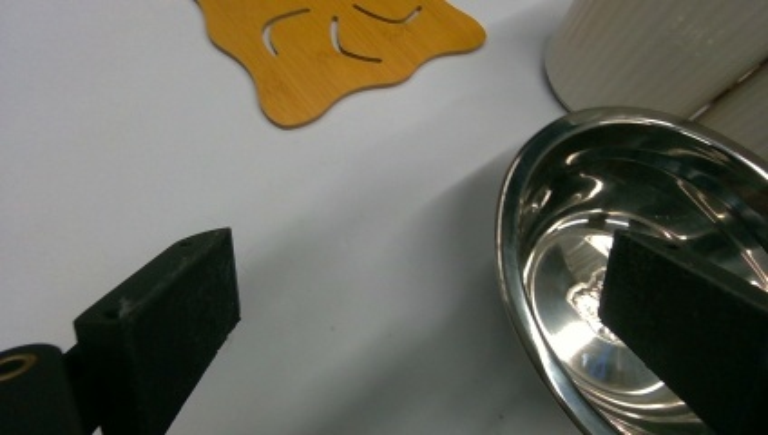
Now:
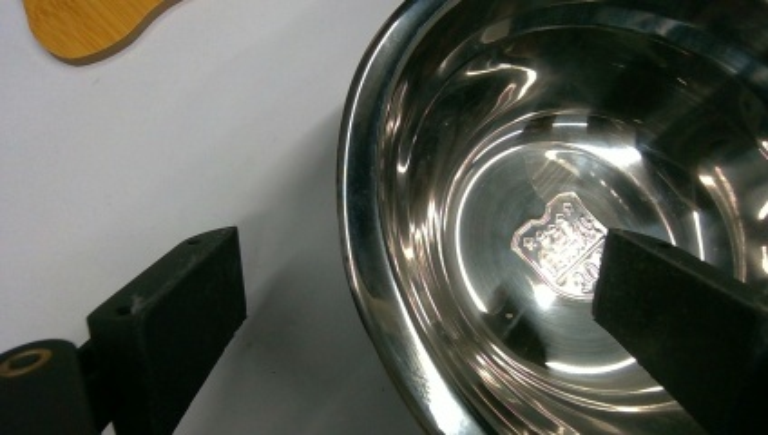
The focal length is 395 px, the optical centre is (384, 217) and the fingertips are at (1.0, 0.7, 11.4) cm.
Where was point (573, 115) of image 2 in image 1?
[620, 216]
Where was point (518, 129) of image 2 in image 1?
[583, 219]
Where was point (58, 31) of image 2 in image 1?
[276, 105]
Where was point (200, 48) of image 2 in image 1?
[363, 128]
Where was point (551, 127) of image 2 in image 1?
[605, 222]
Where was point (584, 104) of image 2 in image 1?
[629, 210]
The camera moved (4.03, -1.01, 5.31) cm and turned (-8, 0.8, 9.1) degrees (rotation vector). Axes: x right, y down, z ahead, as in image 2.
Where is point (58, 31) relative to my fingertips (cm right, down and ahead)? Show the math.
Match in image 1: (276, 105)
Lens distortion: small
Without the rotation = (276, 105) rotated by (8, -0.8, -9.1) degrees = (243, 63)
Parallax in x = 243 − 58 = 185 px
Pixels from centre = 243 − 384 = -141 px
Depth = (focal length × move right − pixels from centre × move ahead) / parallax = (395 × 4.03 − (-141) × 5.31) / 185 = (1591.85 − (-748.71)) / 185 = 2340.56 / 185 = 12.7 cm
Right of the camera = (x − centre x) × depth / focal length = (58 − 384) × 12.7 / 395 = -10.5 cm
Down from the camera = (y − centre y) × depth / focal length = (31 − 217) × 12.7 / 395 = -6.0 cm
Offset = (right, down, depth) − fingertips = (-10.5, -6.0, 12.7) − (1.0, 0.7, 11.4) = (-11.5, -6.7, 1.3) cm
Would closing now pinch that exact spot? no
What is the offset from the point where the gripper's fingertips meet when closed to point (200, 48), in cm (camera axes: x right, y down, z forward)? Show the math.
Match in image 1: (363, 128)
Lens distortion: small
Without the rotation = (363, 128) rotated by (8, -0.8, -9.1) degrees = (338, 73)
Parallax in x = 338 − 200 = 138 px
Pixels from centre = 338 − 384 = -46 px
Depth = (focal length × move right − pixels from centre × move ahead) / parallax = (395 × 4.03 − (-46) × 5.31) / 138 = (1591.85 − (-244.26)) / 138 = 1836.11 / 138 = 13.3 cm
Right of the camera ≈ -6.3 cm
Down from the camera ≈ -5.8 cm
Offset = (right, down, depth) − fingertips = (-6.3, -5.8, 13.3) − (1.0, 0.7, 11.4) = (-7.3, -6.5, 1.9) cm
Would closing now pinch that exact spot? no
